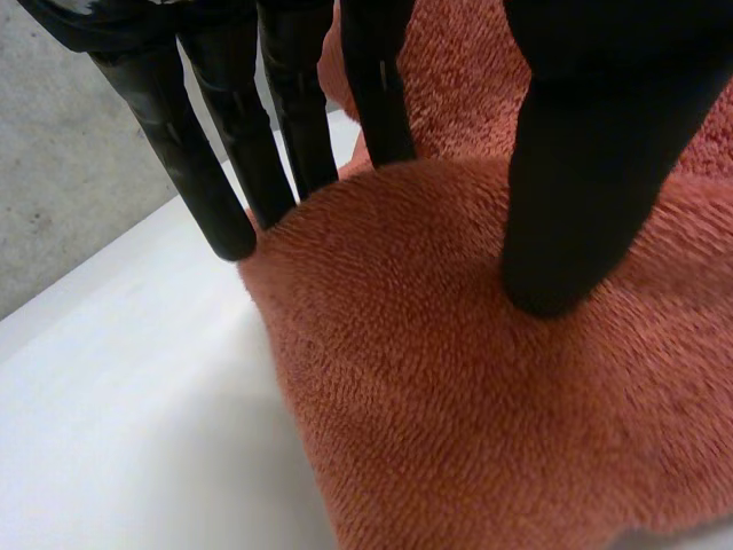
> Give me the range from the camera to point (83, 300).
46.0 cm
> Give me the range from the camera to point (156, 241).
54.2 cm
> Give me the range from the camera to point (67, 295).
50.0 cm
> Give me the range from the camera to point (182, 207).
63.8 cm
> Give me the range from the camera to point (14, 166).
54.6 cm
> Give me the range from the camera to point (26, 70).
56.5 cm
